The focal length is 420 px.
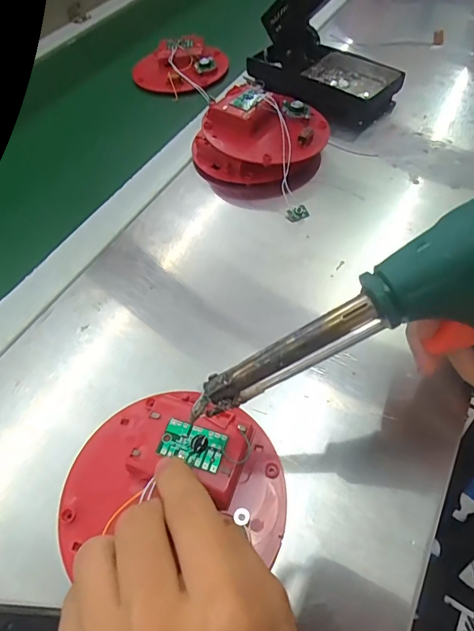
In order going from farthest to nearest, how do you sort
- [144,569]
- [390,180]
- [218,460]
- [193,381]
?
[390,180] > [193,381] > [218,460] > [144,569]

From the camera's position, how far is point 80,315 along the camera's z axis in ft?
1.064

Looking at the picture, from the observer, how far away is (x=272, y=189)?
400mm

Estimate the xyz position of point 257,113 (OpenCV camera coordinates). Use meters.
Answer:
(0.019, -0.189, 0.396)

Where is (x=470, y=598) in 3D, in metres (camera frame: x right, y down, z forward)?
(0.170, 0.206, 0.309)

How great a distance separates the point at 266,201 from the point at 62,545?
32.3 centimetres

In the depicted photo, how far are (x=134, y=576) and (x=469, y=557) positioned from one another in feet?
0.977

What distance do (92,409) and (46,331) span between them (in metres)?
0.080

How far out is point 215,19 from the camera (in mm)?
998

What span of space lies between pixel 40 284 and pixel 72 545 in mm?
205

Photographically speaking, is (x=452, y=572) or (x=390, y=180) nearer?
(x=452, y=572)

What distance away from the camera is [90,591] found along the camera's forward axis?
6.28 inches

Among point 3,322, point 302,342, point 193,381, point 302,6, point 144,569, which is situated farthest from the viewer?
point 302,6

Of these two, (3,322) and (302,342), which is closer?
(302,342)

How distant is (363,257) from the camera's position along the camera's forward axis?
1.468 ft

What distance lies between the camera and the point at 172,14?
1037 mm

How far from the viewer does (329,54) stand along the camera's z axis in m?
0.512

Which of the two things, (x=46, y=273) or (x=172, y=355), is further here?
(x=46, y=273)

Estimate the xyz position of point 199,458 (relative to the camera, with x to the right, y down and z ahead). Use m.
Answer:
(-0.020, 0.077, 0.229)

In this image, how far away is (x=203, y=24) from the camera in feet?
3.370

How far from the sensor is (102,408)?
0.276 meters

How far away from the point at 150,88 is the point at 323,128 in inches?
10.13

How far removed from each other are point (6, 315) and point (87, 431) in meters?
0.127
